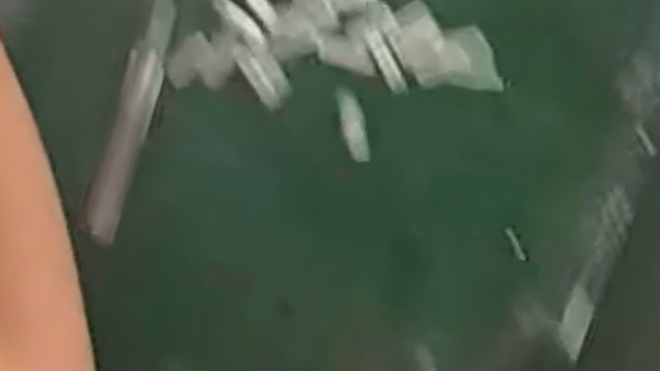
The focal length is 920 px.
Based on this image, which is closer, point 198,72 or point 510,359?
point 510,359

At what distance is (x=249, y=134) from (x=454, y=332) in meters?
0.124

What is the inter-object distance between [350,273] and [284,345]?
0.135 feet

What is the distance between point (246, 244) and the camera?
15.74 inches

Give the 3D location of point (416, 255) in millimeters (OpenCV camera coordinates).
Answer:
(37, 29, 398)

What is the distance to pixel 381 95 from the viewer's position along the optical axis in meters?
0.425

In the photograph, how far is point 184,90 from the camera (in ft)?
1.367

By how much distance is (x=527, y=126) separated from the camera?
423 mm

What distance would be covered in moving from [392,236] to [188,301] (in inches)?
3.59

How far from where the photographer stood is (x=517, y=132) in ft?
1.381

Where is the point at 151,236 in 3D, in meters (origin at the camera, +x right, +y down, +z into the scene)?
(-0.077, 0.022, 0.397)

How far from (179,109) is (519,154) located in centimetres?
15.3

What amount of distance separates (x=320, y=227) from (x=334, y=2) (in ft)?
0.371

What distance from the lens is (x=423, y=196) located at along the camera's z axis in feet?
1.337

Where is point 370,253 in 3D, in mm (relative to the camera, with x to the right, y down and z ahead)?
(17, 29, 399)

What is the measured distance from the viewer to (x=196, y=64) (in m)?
0.419

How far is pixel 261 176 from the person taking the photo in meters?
0.410

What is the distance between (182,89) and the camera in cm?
41.7

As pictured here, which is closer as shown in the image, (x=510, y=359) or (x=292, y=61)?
(x=510, y=359)

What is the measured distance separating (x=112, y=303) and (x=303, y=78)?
0.439 ft
